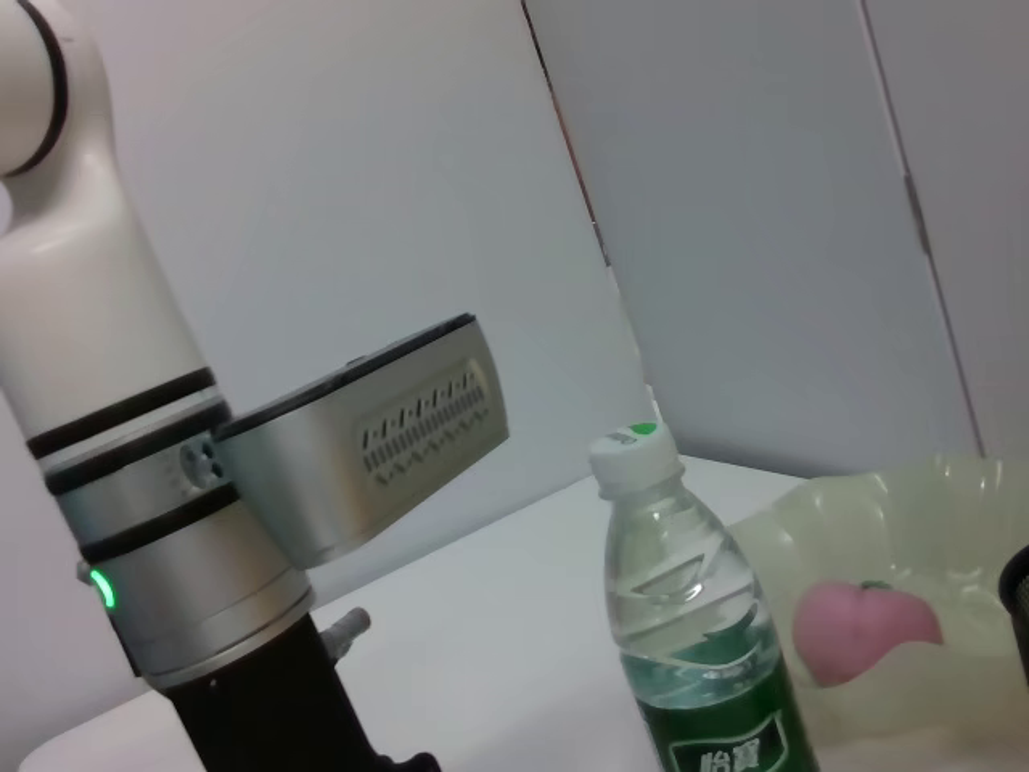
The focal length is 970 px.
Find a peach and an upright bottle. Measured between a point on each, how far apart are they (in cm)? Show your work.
Peach: pixel (865, 624), depth ~ 44.2 cm
Upright bottle: pixel (690, 644), depth ~ 35.2 cm
Offset across the image ~ 9.5 cm
Depth offset = 44.2 - 35.2 = 9.0 cm
Total distance = sqrt(offset across the image**2 + depth offset**2) = sqrt(9.5**2 + 9.0**2) = 13.1 cm
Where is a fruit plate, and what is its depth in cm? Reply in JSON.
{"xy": [949, 497], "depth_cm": 54.7}
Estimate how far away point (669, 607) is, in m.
0.355
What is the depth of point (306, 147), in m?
0.830
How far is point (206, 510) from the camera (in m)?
0.309
